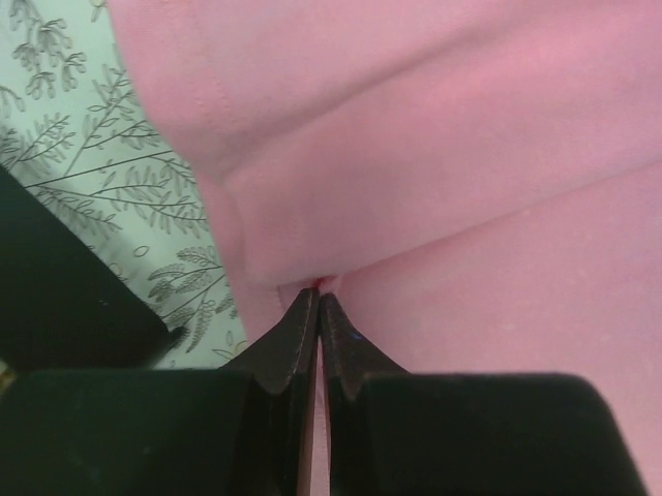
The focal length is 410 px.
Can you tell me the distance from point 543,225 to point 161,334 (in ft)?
0.476

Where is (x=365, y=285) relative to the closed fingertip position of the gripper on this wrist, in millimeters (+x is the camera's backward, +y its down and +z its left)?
(-5, -5, -18)

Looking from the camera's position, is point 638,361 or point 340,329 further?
point 638,361

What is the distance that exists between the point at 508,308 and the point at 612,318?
0.038m

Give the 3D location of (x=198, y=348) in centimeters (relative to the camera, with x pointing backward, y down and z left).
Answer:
(-17.5, 4.2, 5.4)

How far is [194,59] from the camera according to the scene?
0.134 meters

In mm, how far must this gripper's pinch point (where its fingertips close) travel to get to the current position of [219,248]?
44

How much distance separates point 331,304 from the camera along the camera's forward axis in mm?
126

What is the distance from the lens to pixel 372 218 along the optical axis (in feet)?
0.471

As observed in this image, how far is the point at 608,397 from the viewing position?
0.151m

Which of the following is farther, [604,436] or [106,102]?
[106,102]

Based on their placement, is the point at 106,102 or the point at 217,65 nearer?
the point at 217,65

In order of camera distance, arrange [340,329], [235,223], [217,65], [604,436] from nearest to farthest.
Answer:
[604,436] < [340,329] < [217,65] < [235,223]

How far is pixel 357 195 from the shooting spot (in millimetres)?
143

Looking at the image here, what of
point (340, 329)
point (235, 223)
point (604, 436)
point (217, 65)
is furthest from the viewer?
point (235, 223)

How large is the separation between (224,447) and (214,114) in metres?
0.127

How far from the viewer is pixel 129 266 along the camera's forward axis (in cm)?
17.2

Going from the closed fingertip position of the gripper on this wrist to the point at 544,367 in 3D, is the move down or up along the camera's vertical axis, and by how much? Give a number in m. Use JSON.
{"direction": "down", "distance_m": 0.026}

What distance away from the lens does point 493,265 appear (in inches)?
5.88

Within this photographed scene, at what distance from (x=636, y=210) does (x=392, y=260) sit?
0.088m

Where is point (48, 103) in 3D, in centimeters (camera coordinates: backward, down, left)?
(-16.1, -5.9, 11.0)

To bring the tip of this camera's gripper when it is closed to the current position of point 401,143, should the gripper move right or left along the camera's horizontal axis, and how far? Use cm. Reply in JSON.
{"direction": "right", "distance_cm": 2.8}

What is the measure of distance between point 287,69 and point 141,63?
0.053m

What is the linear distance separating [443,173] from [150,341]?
119 millimetres

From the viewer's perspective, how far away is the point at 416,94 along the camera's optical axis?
129mm

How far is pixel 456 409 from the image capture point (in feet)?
0.104

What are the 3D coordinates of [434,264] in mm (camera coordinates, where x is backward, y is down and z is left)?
(-150, 5, -42)
